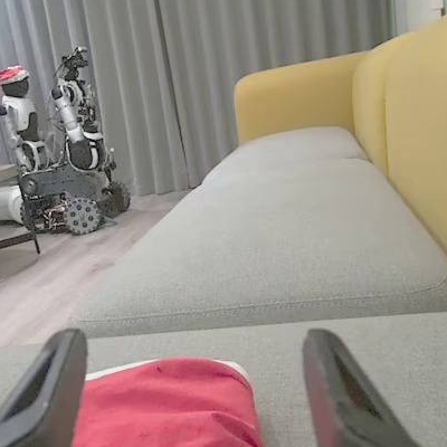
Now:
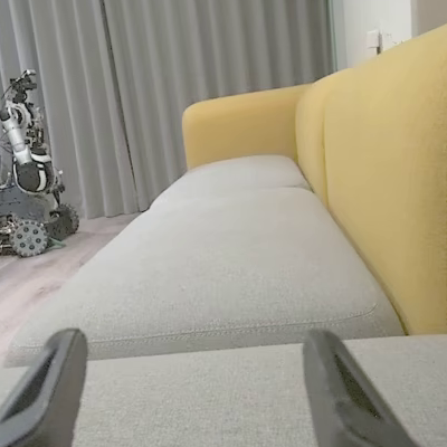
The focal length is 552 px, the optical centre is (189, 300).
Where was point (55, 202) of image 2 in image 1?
[107, 180]
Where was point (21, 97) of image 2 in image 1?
[73, 75]
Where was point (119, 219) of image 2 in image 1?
[170, 196]
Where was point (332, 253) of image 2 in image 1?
[396, 225]
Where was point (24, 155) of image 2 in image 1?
[76, 133]
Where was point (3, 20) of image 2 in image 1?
out of view
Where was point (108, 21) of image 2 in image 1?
out of view
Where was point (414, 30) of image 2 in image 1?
out of view
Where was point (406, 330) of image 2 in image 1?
out of view
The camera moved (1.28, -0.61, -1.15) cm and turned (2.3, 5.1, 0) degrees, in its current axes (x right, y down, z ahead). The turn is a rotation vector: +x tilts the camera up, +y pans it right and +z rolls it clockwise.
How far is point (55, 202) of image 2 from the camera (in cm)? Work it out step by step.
In image 1: (107, 180)
Lens distortion: small
Without the rotation = (107, 180) rotated by (-2.3, -5.1, 0) degrees = (57, 201)
Parallax in x = 57 - 55 = 2 px, too small to triangulate
Depth ≈ 329.4 cm
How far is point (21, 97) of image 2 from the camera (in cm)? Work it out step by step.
In image 1: (73, 75)
Lens distortion: small
Without the rotation = (73, 75) rotated by (-2.3, -5.1, 0) degrees = (23, 96)
Parallax in x = 23 - 21 = 2 px, too small to triangulate
Depth ≈ 298.8 cm
